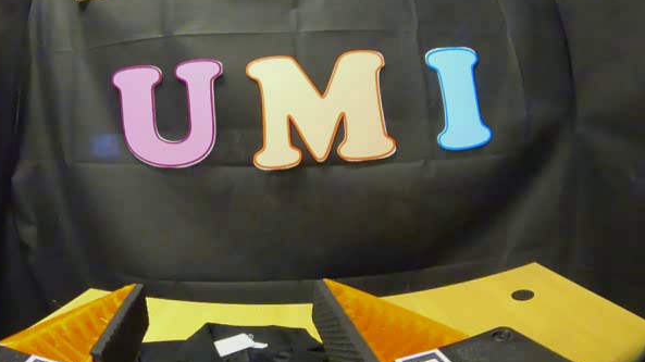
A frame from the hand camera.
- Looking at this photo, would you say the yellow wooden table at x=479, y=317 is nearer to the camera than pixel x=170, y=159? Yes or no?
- Yes.
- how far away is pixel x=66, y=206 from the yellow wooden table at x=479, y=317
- About 105.9 centimetres apart.
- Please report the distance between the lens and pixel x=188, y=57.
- 74.8 centimetres, roughly.
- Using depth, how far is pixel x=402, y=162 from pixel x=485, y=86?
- About 31.6 centimetres, straight-line.
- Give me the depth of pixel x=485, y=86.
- That's 79.3 centimetres.
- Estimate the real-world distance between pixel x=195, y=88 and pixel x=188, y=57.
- Roughly 9.8 centimetres.
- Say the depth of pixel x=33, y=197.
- Estimated at 72.8 centimetres.
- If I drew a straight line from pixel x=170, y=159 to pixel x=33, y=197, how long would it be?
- Estimated: 45.9 centimetres.
